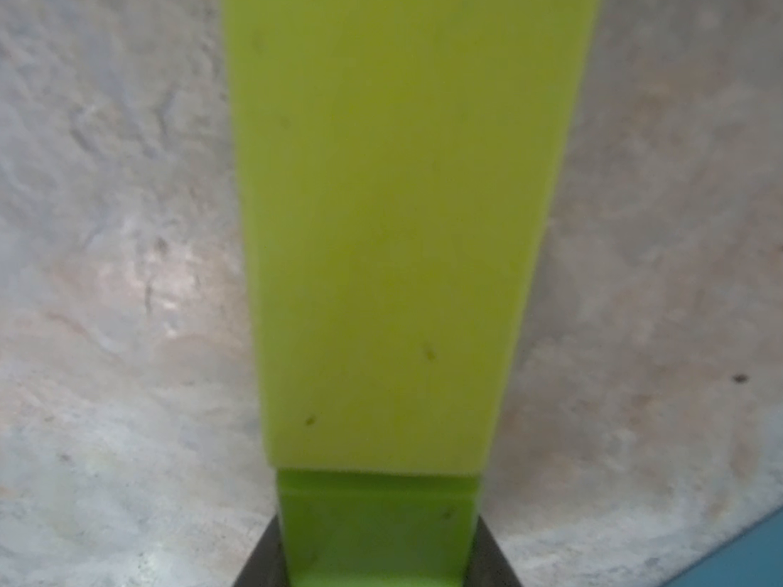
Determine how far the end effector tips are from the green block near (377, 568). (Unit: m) 0.020
